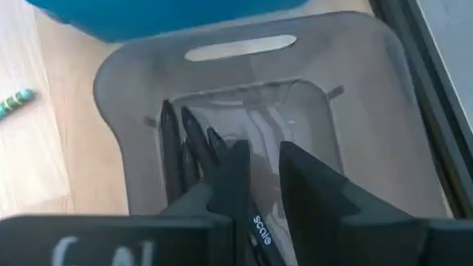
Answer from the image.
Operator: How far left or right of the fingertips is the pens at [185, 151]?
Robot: 1.7 inches left
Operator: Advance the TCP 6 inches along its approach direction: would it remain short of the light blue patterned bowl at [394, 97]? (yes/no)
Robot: There isn't a light blue patterned bowl in this view.
